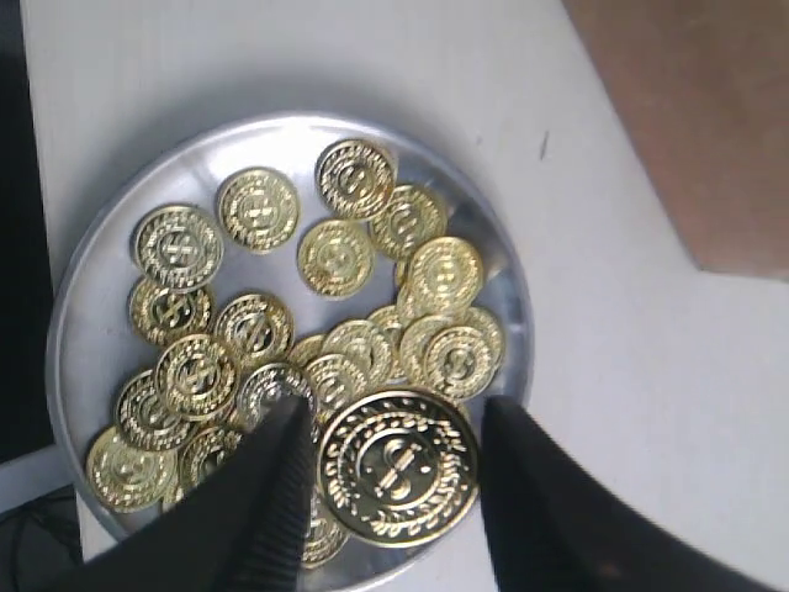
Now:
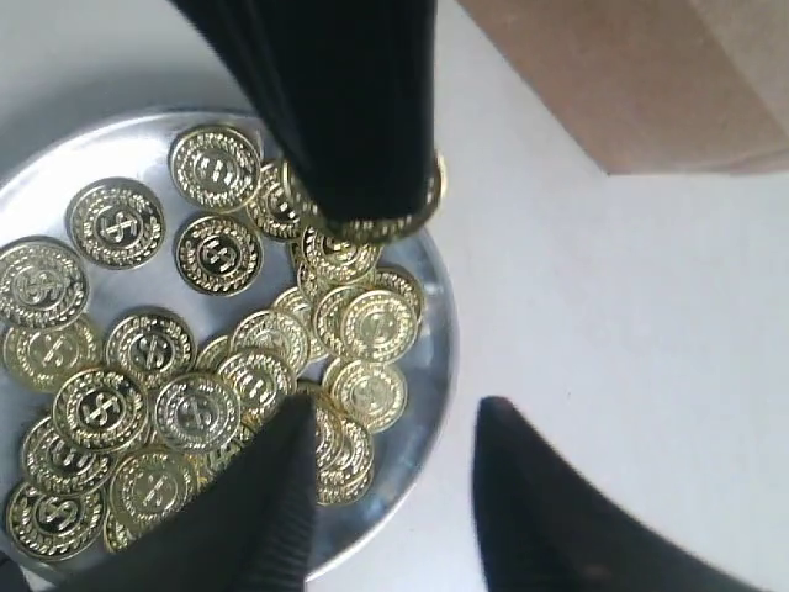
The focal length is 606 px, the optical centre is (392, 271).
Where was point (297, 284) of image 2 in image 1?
[396, 303]
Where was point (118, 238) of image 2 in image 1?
[256, 222]
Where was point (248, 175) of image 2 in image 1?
[381, 192]
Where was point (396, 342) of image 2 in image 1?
[471, 382]
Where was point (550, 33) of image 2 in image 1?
[684, 130]
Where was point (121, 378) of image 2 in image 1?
[223, 351]
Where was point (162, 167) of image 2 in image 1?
[310, 168]
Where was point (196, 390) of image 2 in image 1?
[284, 380]
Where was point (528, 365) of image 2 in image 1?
[588, 435]
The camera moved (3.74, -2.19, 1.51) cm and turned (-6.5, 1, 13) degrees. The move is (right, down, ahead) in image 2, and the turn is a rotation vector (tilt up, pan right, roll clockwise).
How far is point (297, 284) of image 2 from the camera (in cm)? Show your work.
Same point in image 1: (396, 303)
Lens distortion: small
With the camera's turn undone = (396, 303) rotated by (6.5, -1, -13) degrees = (385, 234)
Shift in x = 385 − 297 = 88 px
Pixels from centre = 385 − 392 = -7 px
Depth = (focal length × move right − pixels from centre × move ahead) / shift = (606 × 3.74 − (-7) × 1.51) / 88 = (2266.44 − (-10.57)) / 88 = 2277.01 / 88 = 25.9 cm
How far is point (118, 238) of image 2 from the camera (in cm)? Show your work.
Same point in image 1: (256, 222)
Lens distortion: small
With the camera's turn undone = (256, 222) rotated by (6.5, -1, -13) degrees = (228, 186)
Shift in x = 228 − 118 = 110 px
Pixels from centre = 228 − 392 = -164 px
Depth = (focal length × move right − pixels from centre × move ahead) / shift = (606 × 3.74 − (-164) × 1.51) / 110 = (2266.44 − (-247.64)) / 110 = 2514.08 / 110 = 22.9 cm
